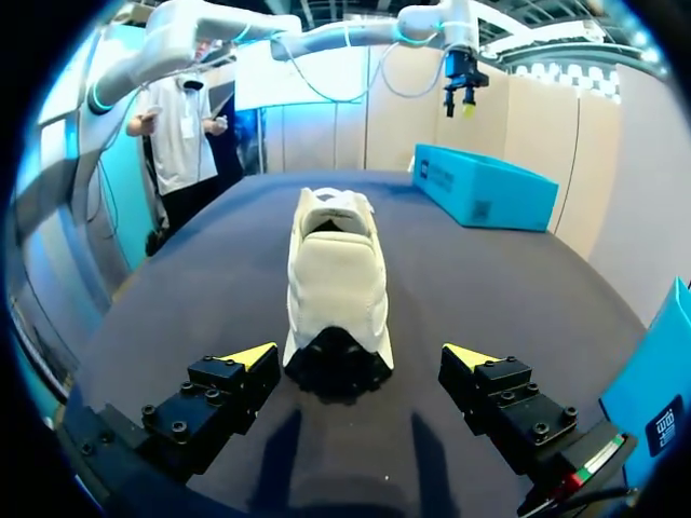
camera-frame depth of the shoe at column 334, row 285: 0.118 metres.
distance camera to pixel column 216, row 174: 1.076 metres.
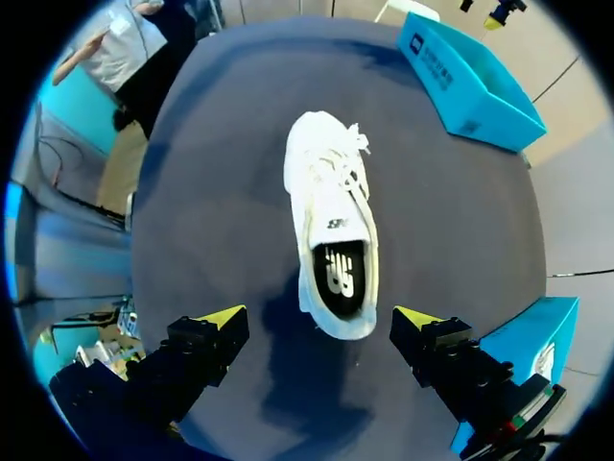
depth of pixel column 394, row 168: 0.294 metres.
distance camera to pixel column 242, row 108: 0.305 metres.
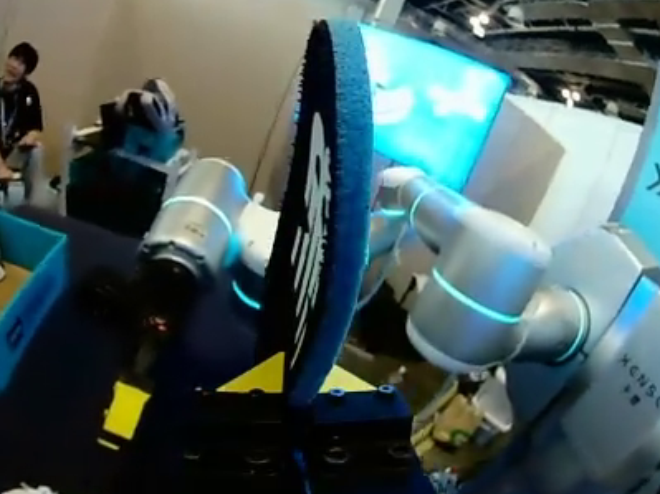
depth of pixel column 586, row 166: 2.193 metres.
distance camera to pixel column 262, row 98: 2.090 metres.
